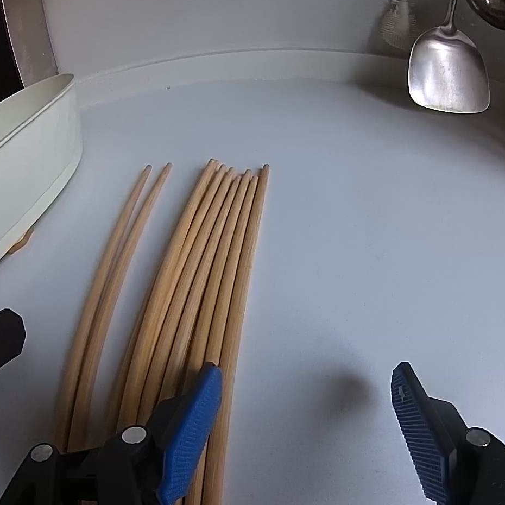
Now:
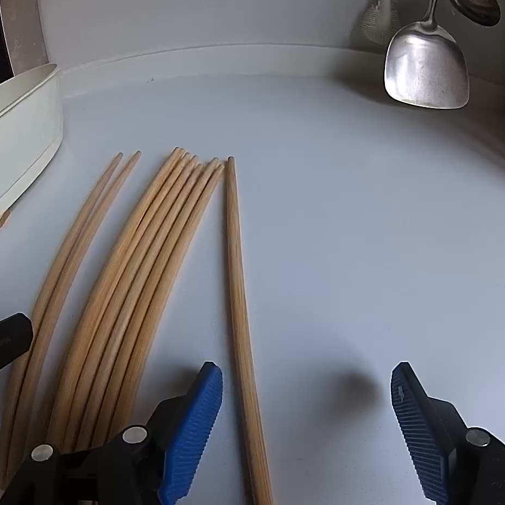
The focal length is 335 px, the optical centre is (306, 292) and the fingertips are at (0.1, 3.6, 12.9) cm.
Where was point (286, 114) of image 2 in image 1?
[314, 122]
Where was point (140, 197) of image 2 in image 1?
[182, 210]
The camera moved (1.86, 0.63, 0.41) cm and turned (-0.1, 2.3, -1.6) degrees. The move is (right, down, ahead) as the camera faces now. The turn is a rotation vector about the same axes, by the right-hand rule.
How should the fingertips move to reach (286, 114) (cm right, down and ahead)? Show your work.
In image 1: (314, 122)
Lens distortion: too large to triangulate
Depth by eye ≈ 26.6 cm
Right of the camera ≈ -1.7 cm
Down from the camera ≈ -15.8 cm
Offset = (right, down, depth) - fingertips = (-1.7, -15.8, 26.6) - (0.1, 3.6, 12.9) = (-1.8, -19.4, 13.7) cm
Would closing now pinch that exact spot? no
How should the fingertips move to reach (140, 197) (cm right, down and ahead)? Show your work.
In image 1: (182, 210)
Lens distortion: too large to triangulate
Depth by eye ≈ 18.8 cm
Right of the camera ≈ -10.5 cm
Down from the camera ≈ -6.0 cm
Offset = (right, down, depth) - fingertips = (-10.5, -6.0, 18.8) - (0.1, 3.6, 12.9) = (-10.6, -9.6, 5.9) cm
Would closing now pinch that exact spot? no
